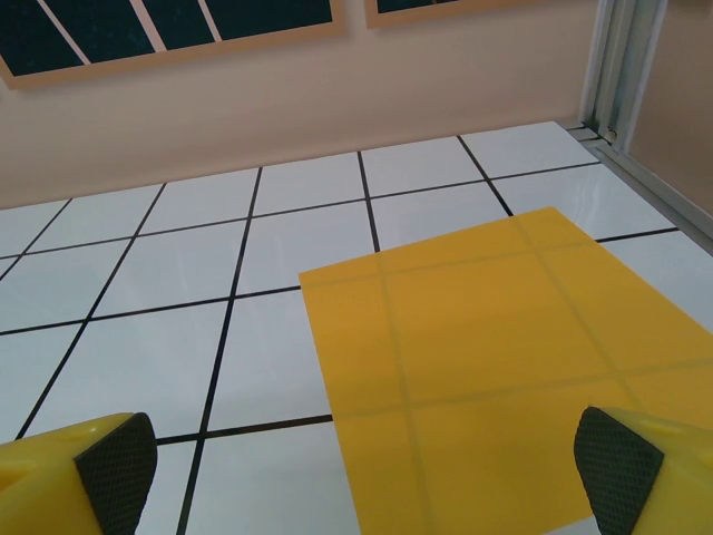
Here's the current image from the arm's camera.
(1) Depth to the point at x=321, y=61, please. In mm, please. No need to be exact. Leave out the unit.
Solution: 421
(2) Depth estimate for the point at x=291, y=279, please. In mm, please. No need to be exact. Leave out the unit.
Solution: 299
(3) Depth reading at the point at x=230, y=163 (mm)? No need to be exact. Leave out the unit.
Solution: 471
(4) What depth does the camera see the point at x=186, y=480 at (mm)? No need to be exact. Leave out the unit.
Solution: 196
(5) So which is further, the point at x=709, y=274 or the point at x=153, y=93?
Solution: point at x=153, y=93
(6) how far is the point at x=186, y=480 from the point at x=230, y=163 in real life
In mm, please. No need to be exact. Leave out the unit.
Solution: 352
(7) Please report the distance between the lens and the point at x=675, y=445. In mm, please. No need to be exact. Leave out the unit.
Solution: 71
